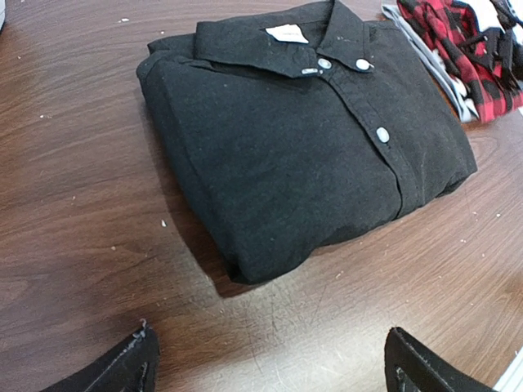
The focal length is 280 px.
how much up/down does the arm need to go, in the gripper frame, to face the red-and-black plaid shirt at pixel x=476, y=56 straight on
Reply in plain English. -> Jog 167mm up.
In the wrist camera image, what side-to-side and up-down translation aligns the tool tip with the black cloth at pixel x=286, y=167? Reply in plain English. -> Move 8mm right and 41mm up.
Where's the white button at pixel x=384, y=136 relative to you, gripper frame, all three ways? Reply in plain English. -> To get to the white button at pixel x=384, y=136: 85mm right, 54mm up and 133mm forward.
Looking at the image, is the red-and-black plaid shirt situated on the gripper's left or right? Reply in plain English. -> Right!
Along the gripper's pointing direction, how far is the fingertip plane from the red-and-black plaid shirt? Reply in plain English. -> 286mm in the pointing direction.
